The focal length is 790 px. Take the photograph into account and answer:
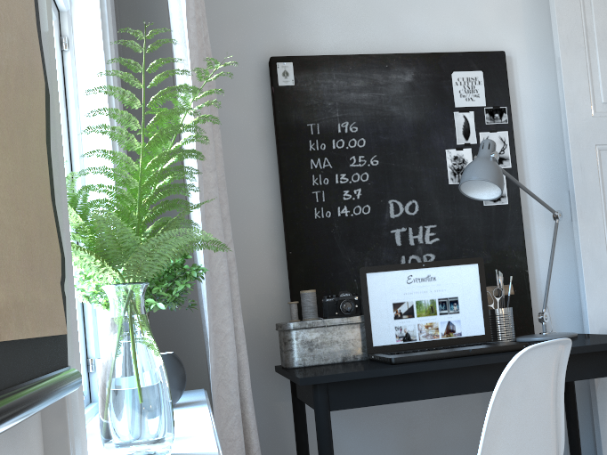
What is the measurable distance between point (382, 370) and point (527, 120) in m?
1.48

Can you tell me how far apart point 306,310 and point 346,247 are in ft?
1.21

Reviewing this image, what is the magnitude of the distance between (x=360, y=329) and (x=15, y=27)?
2.09 metres

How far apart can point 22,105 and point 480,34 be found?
9.22 feet

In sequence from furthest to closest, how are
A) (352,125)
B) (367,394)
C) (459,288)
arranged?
(352,125) > (459,288) > (367,394)

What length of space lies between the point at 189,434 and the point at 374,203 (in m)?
1.80

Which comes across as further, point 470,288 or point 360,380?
point 470,288

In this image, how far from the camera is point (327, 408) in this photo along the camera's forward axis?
2.23 m

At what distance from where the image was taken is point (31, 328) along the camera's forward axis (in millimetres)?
600

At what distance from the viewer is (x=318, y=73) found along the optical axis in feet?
10.0

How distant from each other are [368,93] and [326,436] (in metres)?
1.41

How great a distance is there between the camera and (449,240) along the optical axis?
9.98 feet

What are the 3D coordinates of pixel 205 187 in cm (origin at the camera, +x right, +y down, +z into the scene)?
(-27, -11, 218)

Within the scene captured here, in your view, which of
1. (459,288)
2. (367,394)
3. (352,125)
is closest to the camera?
(367,394)

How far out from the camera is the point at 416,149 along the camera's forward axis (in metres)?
3.07

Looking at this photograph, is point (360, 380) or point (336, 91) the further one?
point (336, 91)

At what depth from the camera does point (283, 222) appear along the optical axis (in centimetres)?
301

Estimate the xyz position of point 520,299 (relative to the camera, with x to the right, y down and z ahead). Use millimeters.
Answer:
(856, 284, 3058)

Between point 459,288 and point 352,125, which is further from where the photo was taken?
point 352,125

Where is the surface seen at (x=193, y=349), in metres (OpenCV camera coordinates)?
(-0.40, 0.45, 2.92)

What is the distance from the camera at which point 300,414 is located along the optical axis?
2726 millimetres

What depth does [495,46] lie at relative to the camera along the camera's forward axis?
10.6 feet

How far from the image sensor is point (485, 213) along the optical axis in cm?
308
